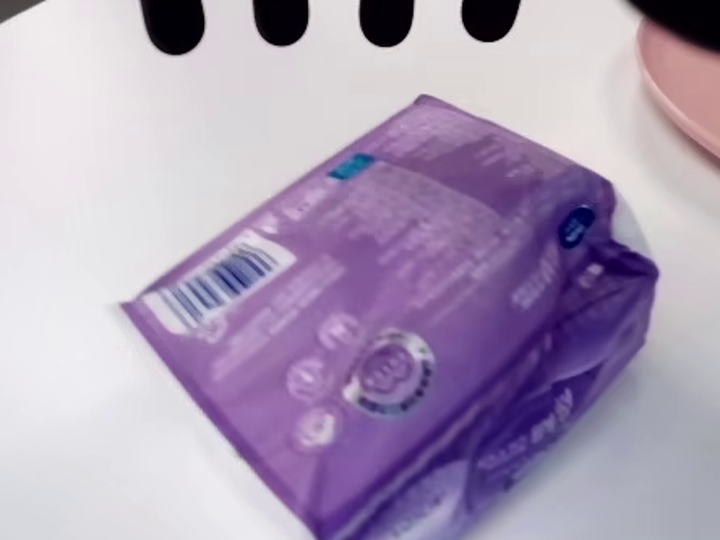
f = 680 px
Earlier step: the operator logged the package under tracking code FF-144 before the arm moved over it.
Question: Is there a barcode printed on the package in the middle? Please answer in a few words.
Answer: Yes, there is.

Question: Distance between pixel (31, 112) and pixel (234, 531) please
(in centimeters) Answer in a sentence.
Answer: That's roughly 34.4 cm.

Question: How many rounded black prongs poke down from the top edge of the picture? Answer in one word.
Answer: Four

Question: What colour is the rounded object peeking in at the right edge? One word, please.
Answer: Pink

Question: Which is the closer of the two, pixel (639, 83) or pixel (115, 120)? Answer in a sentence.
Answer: Pixel (639, 83) is nearer.

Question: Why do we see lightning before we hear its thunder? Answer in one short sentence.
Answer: Light travels much faster than sound.

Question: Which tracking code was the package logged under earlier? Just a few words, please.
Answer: Tracking code FF-144

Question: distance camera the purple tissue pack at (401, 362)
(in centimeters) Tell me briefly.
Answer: Somewhere near 14.1 cm.

